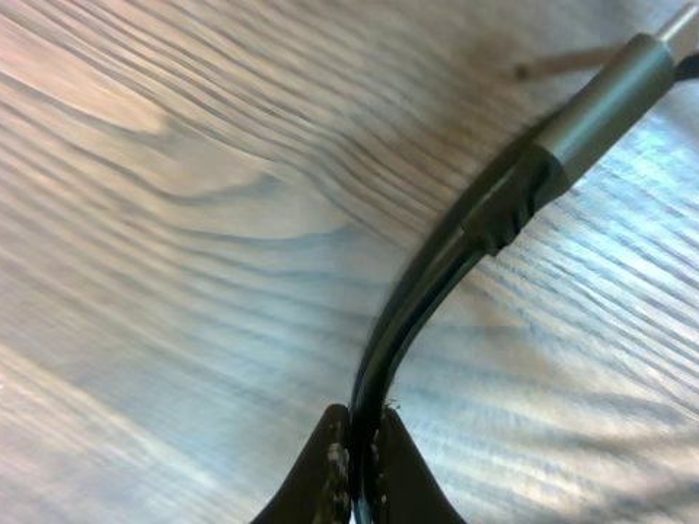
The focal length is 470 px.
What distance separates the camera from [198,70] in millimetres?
144

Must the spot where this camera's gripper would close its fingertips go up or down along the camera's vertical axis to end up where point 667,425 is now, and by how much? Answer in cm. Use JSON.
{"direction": "down", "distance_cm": 1.8}

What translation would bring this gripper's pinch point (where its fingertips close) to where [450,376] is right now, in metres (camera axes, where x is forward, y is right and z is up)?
(0.061, 0.031, -0.004)

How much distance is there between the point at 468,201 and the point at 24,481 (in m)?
0.236

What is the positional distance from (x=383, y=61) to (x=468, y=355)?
3.68 inches

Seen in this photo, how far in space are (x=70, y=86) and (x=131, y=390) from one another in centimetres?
11.3

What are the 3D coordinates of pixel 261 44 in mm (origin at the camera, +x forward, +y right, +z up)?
(137, -25, 63)

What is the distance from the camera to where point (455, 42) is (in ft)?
0.411

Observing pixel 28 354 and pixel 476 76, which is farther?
pixel 28 354

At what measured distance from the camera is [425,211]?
141 mm

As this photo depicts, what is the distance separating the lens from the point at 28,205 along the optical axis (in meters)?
0.173

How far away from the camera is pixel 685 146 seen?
0.394 feet

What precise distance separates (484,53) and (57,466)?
0.239 metres

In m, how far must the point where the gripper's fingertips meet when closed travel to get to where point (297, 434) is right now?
0.091

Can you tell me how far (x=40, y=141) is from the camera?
164 millimetres

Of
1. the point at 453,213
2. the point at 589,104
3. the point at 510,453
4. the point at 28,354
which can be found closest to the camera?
the point at 589,104

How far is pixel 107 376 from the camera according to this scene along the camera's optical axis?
0.190 m

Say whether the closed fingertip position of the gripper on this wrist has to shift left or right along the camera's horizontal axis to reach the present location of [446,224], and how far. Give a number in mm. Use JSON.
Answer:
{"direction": "right", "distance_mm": 26}

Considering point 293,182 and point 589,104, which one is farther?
point 293,182

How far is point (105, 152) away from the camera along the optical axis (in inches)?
6.27

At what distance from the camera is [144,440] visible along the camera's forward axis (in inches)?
7.74

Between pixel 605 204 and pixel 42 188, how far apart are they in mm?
184

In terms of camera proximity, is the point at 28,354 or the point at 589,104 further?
the point at 28,354

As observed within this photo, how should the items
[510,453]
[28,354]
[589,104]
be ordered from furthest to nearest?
[28,354] → [510,453] → [589,104]

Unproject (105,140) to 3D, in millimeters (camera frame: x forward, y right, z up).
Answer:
(158, -80, 40)

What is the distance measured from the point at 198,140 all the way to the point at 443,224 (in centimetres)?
8.1

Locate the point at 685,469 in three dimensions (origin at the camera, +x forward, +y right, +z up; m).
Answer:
(0.147, 0.109, -0.067)
